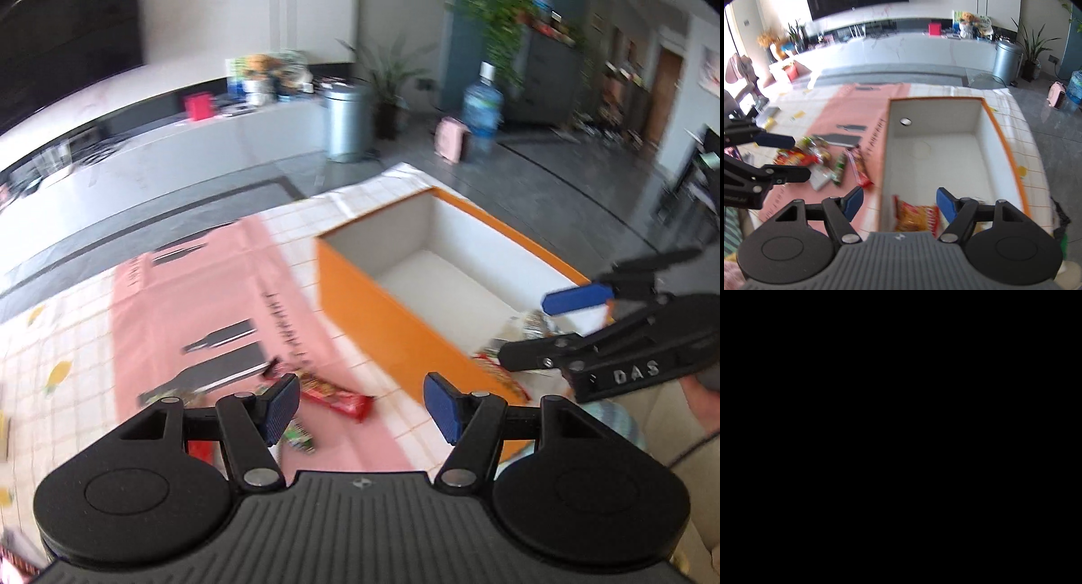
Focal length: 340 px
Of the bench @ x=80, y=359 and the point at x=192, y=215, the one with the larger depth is the point at x=192, y=215.
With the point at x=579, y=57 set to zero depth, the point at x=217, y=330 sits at -1.662 metres.
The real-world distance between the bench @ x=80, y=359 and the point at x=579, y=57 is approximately 3.855 metres.
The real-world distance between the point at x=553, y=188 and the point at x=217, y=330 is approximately 1.964 metres.
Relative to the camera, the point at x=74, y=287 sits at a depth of 0.422 metres.
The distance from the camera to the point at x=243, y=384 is 0.337 metres.
